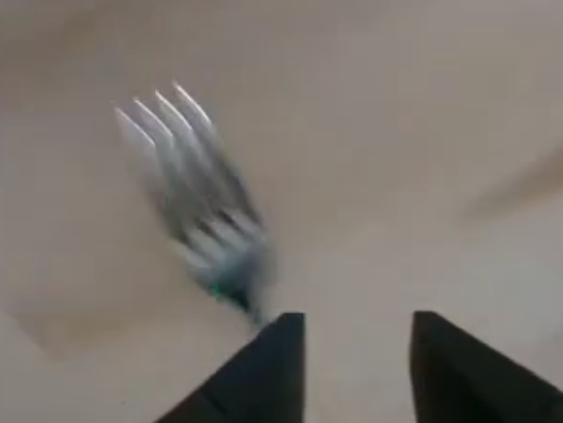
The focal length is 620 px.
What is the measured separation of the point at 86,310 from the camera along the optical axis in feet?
0.58

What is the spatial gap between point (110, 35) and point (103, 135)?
0.082ft

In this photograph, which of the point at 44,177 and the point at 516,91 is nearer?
the point at 44,177

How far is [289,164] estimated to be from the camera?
0.18m

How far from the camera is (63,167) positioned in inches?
6.27

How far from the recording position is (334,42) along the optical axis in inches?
6.60

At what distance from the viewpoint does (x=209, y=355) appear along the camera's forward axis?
194 millimetres

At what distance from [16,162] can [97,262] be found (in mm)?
34

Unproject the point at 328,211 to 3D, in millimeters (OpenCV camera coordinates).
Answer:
(15, 0, 187)

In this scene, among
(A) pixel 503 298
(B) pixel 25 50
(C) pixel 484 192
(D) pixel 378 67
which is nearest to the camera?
(B) pixel 25 50

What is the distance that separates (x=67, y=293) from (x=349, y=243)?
8.5cm

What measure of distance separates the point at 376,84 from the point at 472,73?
1.26 inches

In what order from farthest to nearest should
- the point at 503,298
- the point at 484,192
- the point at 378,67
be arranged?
the point at 503,298 > the point at 484,192 > the point at 378,67

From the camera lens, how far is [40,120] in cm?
15.3

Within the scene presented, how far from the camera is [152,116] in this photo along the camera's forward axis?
16.1 cm

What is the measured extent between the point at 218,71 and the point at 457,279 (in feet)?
0.37

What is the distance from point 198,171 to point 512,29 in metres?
0.10

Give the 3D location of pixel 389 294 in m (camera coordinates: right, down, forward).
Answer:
(0.037, 0.028, 0.207)

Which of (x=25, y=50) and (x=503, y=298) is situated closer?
(x=25, y=50)

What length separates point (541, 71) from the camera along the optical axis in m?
0.19

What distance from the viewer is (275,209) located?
0.597ft

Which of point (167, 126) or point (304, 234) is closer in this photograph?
point (167, 126)

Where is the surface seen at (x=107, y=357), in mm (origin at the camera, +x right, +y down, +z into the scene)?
(-52, 44, 184)
